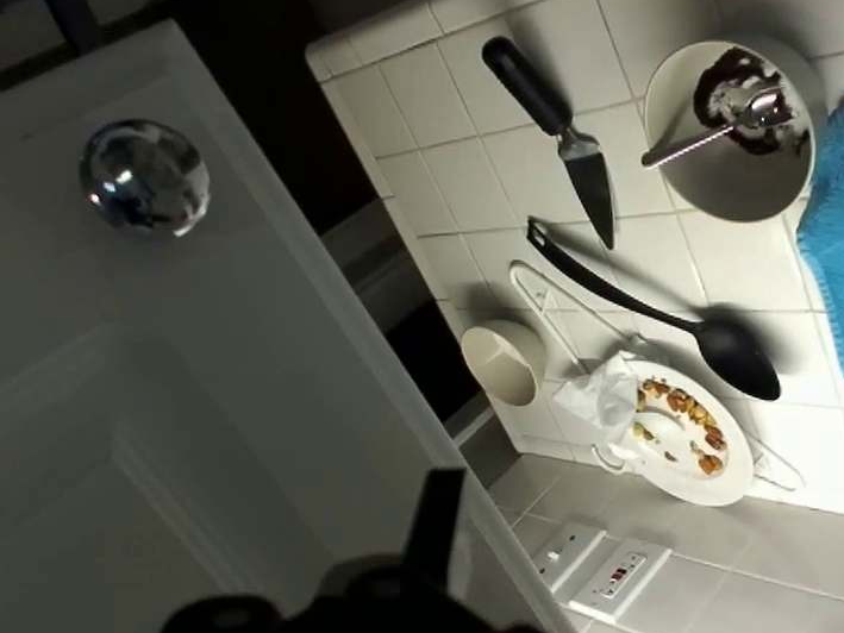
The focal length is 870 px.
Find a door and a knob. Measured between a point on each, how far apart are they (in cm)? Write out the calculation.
Door: at (35, 455), depth ≈ 22.1 cm
Knob: at (147, 177), depth ≈ 23.2 cm
Difference across the image ≈ 7.6 cm
Depth difference = 23.2 − 22.1 = 1.1 cm
Total distance = √(difference across the image² + depth difference²) = √(7.6² + 1.1²) = 7.7 cm
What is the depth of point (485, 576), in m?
0.31
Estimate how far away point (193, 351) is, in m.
0.24
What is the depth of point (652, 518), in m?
1.09
